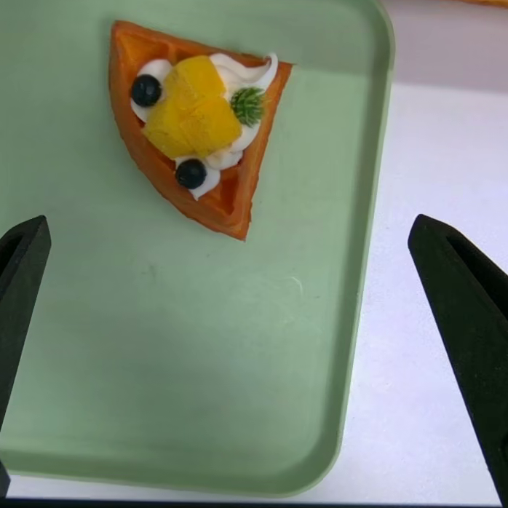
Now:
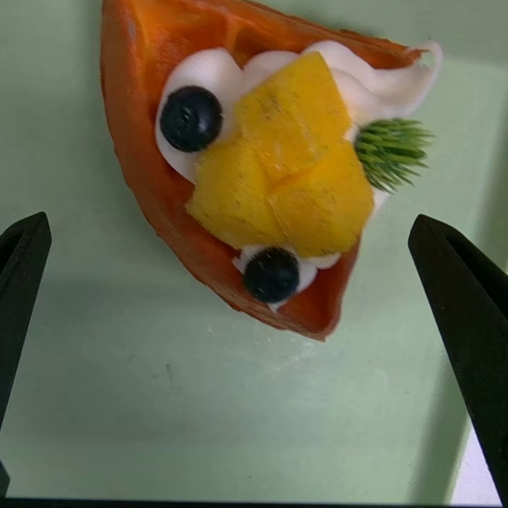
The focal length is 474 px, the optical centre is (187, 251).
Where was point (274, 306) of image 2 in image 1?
[195, 195]
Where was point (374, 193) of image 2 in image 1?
[242, 127]
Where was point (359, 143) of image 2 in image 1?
[232, 100]
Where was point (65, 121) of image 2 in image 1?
[92, 112]
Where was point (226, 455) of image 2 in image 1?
[191, 335]
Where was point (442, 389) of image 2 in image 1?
[344, 295]
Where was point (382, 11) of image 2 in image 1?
[277, 47]
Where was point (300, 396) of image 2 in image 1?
[241, 293]
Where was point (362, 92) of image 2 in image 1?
[234, 76]
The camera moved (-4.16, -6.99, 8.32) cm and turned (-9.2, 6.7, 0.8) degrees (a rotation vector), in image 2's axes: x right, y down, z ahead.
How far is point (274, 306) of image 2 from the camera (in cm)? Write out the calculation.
Same point in image 1: (195, 195)
Lens distortion: small
With the camera's turn undone = (195, 195) rotated by (9.2, -6.7, -0.8) degrees = (137, 115)
Shift in y = 115 - 306 = -191 px
Pixels from centre = 115 - 251 = -136 px
Depth = (focal length * move down - pixels from centre * move ahead) / shift = (474 * (-6.99) - (-136) * 8.32) / (-191) = (-3313.26 - (-1131.52)) / (-191) = -2181.74 / (-191) = 11.4 cm
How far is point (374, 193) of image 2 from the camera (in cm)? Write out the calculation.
Same point in image 1: (242, 127)
Lens distortion: small
With the camera's turn undone = (242, 127) rotated by (9.2, -6.7, -0.8) degrees = (185, 42)
Shift in x = 185 - 374 = -189 px
Pixels from centre = 185 - 187 = -2 px
Depth = (focal length * move right - pixels from centre * move ahead) / shift = (474 * (-4.16) - (-2) * 8.32) / (-189) = (-1971.84 - (-16.64)) / (-189) = -1955.2 / (-189) = 10.3 cm
